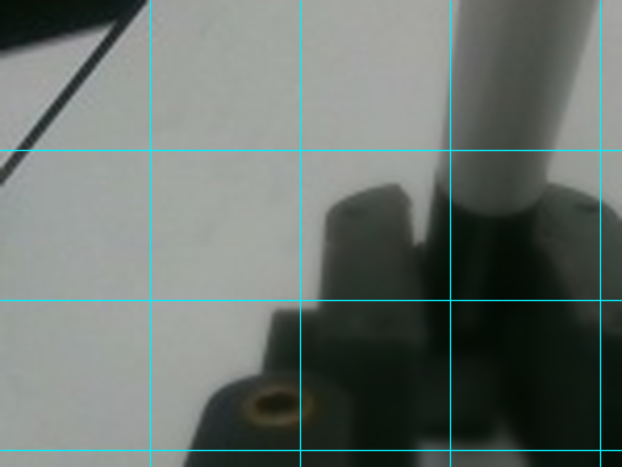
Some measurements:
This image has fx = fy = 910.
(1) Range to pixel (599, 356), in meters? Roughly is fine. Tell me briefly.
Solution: About 0.07 metres.
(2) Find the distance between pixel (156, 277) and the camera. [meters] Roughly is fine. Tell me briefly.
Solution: 0.16 metres or so.
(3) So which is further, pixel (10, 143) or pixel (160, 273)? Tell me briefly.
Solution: Looks like pixel (10, 143).
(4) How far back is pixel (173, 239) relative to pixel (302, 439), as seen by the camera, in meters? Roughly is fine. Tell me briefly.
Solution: Roughly 0.09 metres.
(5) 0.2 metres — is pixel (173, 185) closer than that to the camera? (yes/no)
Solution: Yes.
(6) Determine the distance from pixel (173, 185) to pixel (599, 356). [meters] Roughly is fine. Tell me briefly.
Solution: Around 0.11 metres.
